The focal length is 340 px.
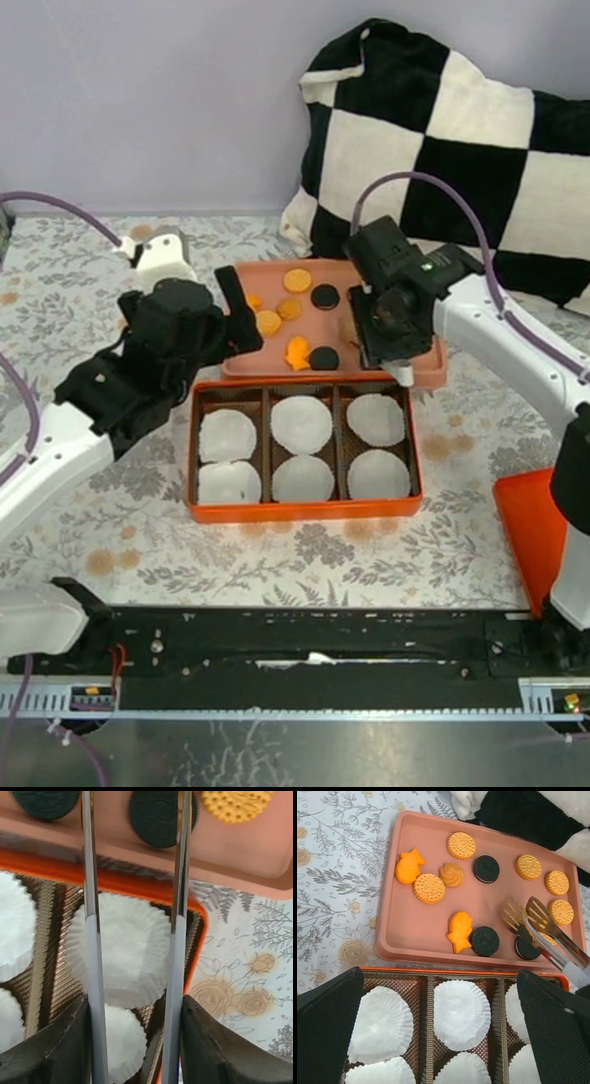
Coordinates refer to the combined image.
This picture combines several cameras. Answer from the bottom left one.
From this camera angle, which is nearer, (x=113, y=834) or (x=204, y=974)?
(x=113, y=834)

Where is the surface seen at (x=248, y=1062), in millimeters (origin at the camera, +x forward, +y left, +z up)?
(74, -22, -27)

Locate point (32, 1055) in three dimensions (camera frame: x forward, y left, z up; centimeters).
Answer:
(7.8, 2.7, -2.8)

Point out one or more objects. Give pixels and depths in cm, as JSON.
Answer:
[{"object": "black cookie", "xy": [155, 809], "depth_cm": 22.5}]

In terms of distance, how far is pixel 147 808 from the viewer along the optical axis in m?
0.225

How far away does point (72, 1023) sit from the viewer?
4.04 inches

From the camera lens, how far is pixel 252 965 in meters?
0.299

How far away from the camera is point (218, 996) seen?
12.13 inches

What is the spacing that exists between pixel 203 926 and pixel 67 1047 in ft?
0.504

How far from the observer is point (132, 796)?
22.3 cm

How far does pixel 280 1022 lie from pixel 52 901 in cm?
23.3

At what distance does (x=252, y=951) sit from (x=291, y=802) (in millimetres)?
118

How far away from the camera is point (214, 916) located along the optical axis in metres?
0.283

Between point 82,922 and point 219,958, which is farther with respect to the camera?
point 219,958

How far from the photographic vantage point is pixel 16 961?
0.274 m

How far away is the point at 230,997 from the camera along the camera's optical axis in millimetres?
309

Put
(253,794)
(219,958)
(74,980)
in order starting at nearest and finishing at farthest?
1. (253,794)
2. (74,980)
3. (219,958)

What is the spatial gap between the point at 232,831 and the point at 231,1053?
196 millimetres
